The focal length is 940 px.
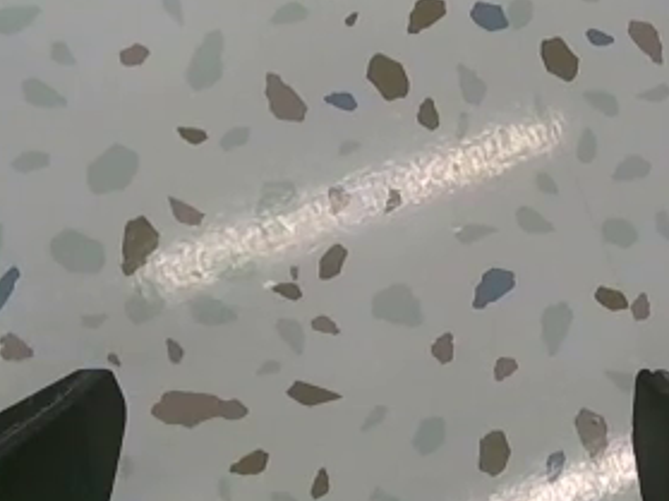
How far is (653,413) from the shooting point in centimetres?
13.3

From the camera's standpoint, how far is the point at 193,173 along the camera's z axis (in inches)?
13.25

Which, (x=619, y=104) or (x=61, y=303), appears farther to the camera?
(x=619, y=104)

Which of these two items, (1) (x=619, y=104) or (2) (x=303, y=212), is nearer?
(2) (x=303, y=212)

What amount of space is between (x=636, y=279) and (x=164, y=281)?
17.8 centimetres

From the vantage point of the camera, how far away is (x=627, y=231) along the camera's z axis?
358 mm

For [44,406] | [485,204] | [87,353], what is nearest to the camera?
[44,406]

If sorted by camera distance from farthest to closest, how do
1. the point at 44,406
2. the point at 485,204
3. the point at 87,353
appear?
the point at 485,204, the point at 87,353, the point at 44,406

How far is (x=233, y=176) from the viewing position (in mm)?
339

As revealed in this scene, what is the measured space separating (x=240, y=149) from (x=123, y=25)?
61mm

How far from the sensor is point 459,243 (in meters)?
0.347

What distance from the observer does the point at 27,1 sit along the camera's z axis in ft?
1.107

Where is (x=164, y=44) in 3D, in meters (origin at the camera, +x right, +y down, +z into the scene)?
(-0.061, -0.074, 0.342)

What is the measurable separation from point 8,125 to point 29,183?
0.070ft

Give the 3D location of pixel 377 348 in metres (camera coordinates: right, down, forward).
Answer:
(0.016, 0.035, 0.337)

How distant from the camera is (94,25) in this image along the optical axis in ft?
1.114

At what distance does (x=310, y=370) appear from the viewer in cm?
33.2

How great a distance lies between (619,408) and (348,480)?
0.106 metres

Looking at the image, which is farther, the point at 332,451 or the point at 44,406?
the point at 332,451

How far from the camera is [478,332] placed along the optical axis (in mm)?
343

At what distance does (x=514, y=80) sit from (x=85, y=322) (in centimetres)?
18.2

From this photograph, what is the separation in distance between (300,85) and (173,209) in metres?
0.065

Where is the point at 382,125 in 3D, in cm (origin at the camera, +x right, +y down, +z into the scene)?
(1.8, -4.7, 35.0)
